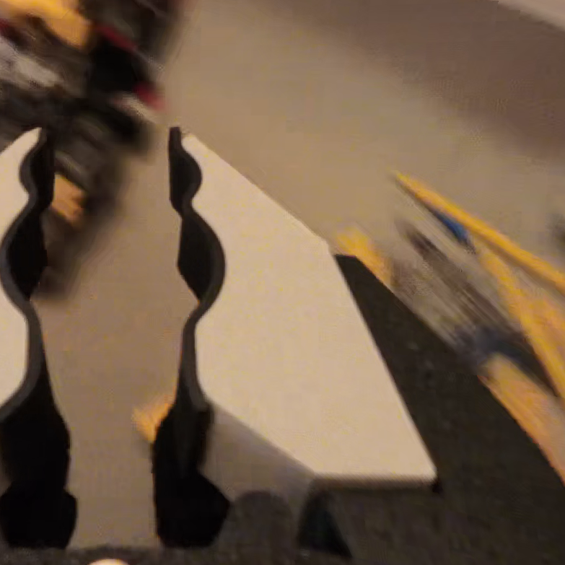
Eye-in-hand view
Query: Which sits closer to the camera, the spot at pixel (52,524) or the spot at pixel (288,99), in this frame?
Result: The spot at pixel (52,524)
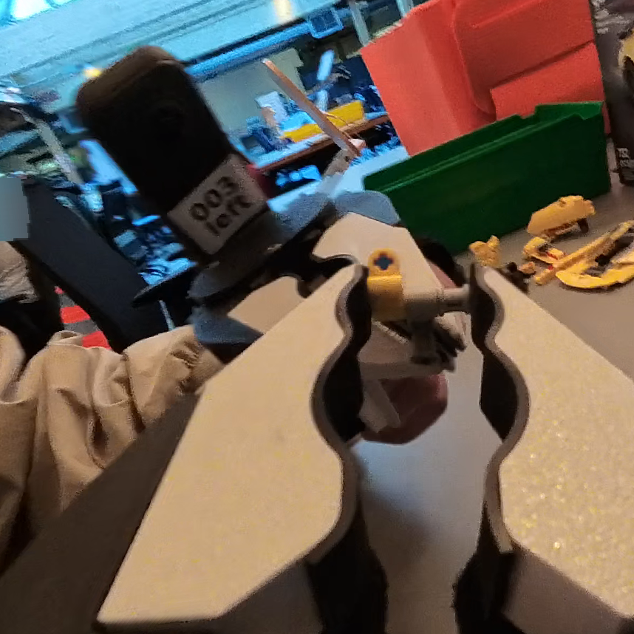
Query: Which sits closer to the camera, the yellow connector at (384,278) or the red case at (494,41), in this frame?
Result: The yellow connector
